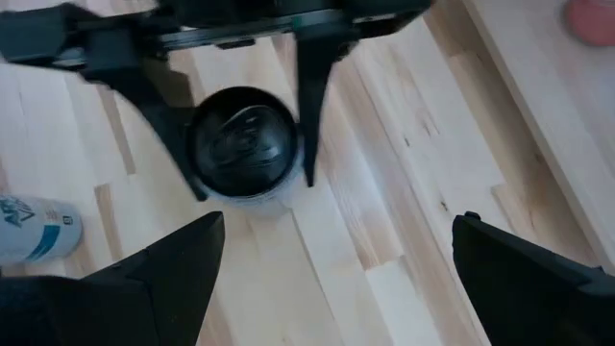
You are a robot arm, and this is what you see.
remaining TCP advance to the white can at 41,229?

12.4 centimeters

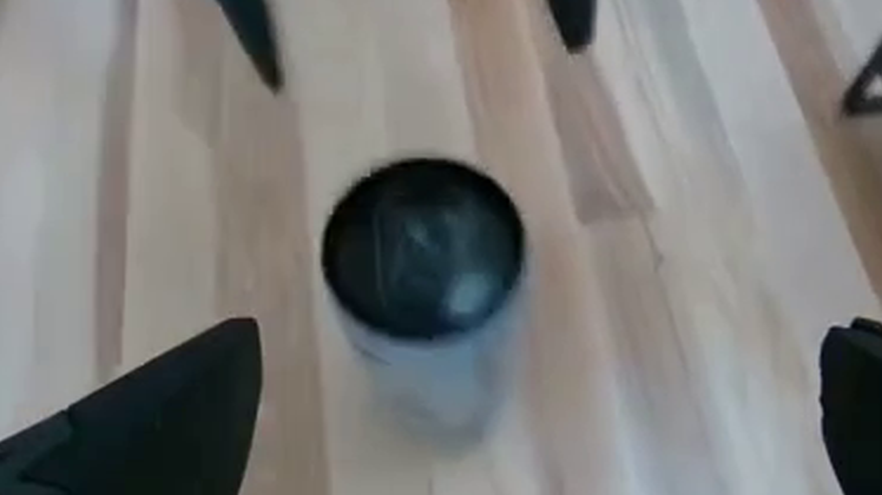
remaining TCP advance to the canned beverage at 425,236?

9.4 centimeters

